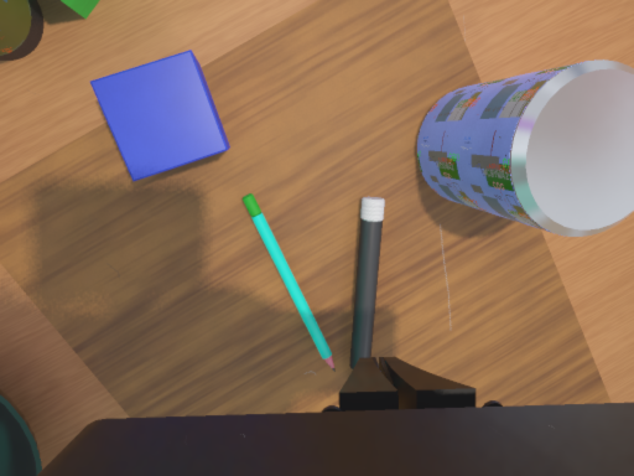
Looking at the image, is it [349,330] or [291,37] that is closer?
[291,37]

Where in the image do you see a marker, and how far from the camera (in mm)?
(367, 278), 283 mm

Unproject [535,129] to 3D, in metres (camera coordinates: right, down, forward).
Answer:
(0.088, -0.043, 0.176)

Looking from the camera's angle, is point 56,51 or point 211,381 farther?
point 211,381

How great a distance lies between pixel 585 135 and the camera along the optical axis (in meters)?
0.181

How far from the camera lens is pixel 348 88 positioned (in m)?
0.268

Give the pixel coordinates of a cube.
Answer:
(161, 114)

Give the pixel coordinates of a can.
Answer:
(538, 148)

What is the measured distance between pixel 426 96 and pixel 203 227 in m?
0.162

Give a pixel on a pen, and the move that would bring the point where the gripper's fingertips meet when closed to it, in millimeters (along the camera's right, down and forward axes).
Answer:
(287, 278), offset (-39, -17, 132)

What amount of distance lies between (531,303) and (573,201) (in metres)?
0.160

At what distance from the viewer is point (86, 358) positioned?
27.9 centimetres

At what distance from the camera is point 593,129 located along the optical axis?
0.593 ft

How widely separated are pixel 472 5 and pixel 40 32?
0.248m

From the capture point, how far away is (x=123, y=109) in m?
0.206

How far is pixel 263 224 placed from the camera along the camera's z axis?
27.1 centimetres

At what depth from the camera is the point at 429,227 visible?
0.977 feet

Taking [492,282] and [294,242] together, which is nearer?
[294,242]

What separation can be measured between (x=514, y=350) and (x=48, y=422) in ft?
1.080

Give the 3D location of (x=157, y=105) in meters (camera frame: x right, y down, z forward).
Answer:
(-0.075, -0.062, 0.208)

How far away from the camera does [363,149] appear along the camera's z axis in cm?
27.8
